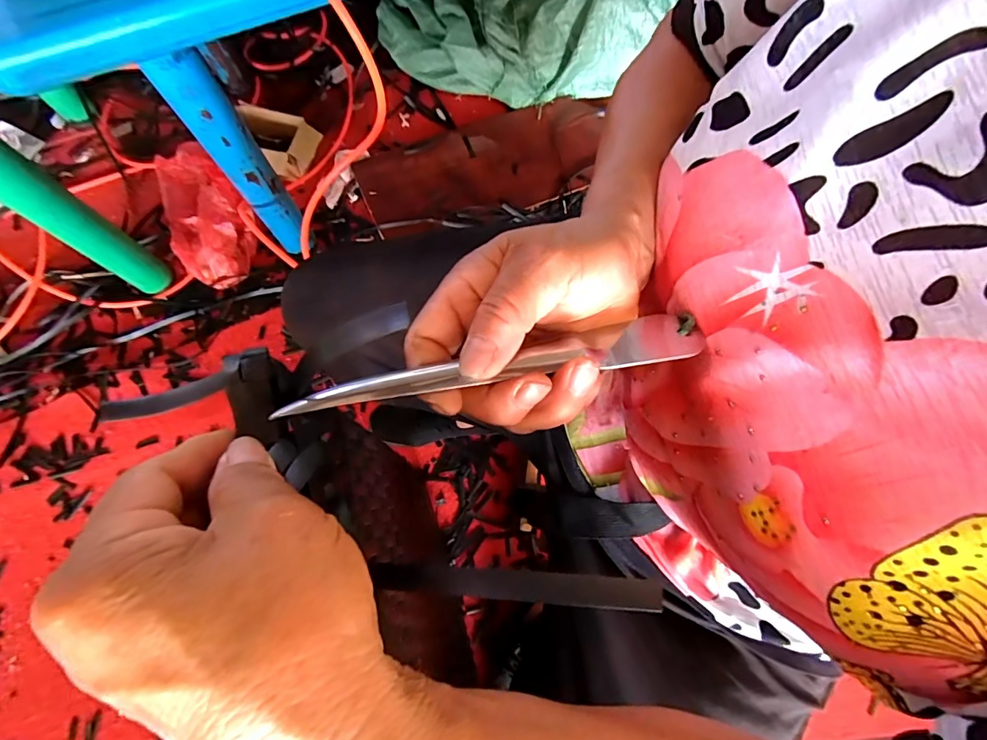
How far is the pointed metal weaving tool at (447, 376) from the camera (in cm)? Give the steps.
Opposite edges: (274, 412), (705, 346)
Actual span across the view: about 18.1 cm
Span in pixels = sqrt((705 - 274)^2 + (412 - 346)^2) = 436 px
Focal length: about 460 px
Depth = focal length * actual span / span in pixels = 460 * 18.1 / 436 = 19.1 cm
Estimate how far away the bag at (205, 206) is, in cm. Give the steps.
Opposite edges: (179, 145), (231, 286)
Actual span across the view: about 26.0 cm
Span in pixels = sqrt((231 - 179)^2 + (286 - 145)^2) = 150 px
Depth = focal length * actual span / span in pixels = 460 * 26.0 / 150 = 79.7 cm
